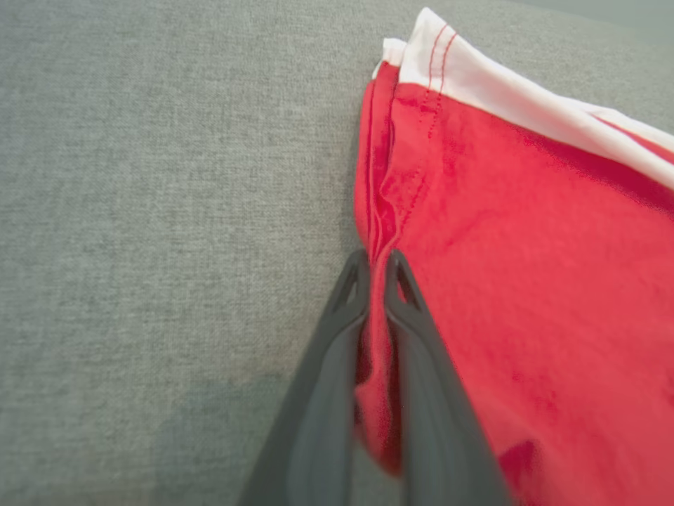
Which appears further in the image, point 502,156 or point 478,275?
point 502,156

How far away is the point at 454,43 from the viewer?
0.436 feet

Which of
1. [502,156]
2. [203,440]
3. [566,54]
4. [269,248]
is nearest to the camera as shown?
[203,440]

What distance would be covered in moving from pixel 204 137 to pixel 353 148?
5.2 centimetres

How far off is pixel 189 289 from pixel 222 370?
0.025 meters

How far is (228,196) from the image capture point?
0.372 ft

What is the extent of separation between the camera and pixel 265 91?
0.133 metres

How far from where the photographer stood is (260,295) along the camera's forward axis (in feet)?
0.336

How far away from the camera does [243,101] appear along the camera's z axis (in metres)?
0.130

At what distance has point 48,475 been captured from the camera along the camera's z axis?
3.23 inches

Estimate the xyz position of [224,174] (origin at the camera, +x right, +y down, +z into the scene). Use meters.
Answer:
(-0.037, -0.026, 0.116)

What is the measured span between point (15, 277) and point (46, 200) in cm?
2.4

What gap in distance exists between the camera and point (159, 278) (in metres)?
0.101

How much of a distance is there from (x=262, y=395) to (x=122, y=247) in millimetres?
59

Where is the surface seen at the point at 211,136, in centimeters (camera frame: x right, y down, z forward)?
(-4.3, -4.1, 12.2)

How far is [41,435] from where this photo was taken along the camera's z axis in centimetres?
8.4

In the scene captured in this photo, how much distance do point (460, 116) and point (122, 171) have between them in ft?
0.407

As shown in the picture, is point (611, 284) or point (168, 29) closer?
point (611, 284)

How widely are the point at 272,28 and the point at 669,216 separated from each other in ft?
0.624

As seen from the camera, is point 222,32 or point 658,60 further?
point 658,60

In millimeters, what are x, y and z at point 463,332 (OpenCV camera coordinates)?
(38, 24, 101)

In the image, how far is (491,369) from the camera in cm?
9.8

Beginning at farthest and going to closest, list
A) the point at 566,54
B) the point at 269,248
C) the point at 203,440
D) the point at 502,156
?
the point at 566,54 > the point at 502,156 > the point at 269,248 > the point at 203,440
